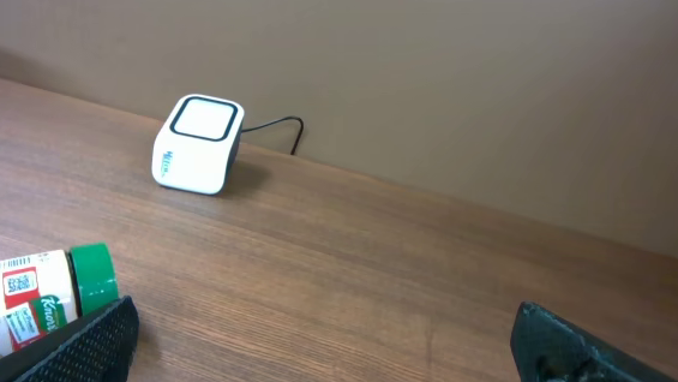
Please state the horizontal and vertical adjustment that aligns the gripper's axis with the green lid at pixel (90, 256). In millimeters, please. left 156, down 83
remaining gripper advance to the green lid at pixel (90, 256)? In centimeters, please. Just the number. 13.7
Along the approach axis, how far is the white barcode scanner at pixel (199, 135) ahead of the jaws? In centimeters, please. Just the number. 37.7
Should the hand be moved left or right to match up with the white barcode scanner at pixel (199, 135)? left
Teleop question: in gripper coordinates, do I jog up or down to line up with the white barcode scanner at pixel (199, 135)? down
